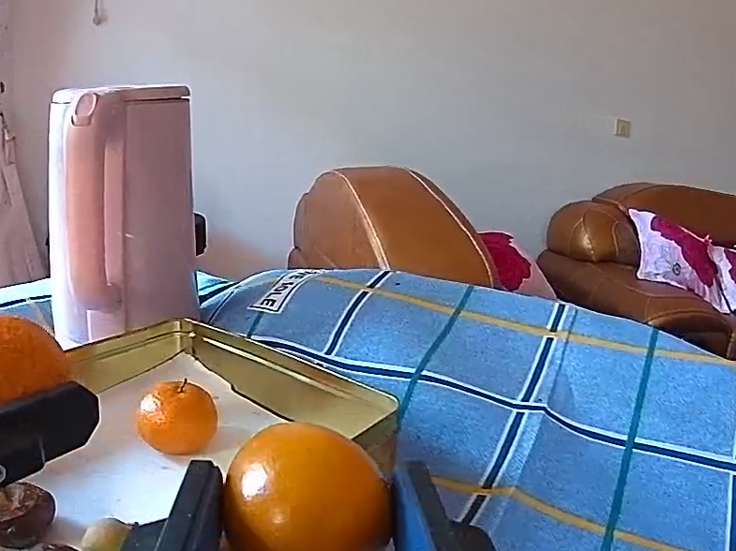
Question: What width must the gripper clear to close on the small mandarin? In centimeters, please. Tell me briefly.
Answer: The small mandarin is approximately 4.8 cm in width.

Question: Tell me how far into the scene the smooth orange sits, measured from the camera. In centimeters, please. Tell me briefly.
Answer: The depth at the smooth orange is 10.3 cm.

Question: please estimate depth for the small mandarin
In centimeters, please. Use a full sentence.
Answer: The small mandarin lies at roughly 31.2 cm from the camera.

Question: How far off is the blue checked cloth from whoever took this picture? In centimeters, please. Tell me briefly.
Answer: The depth at the blue checked cloth is 27.4 cm.

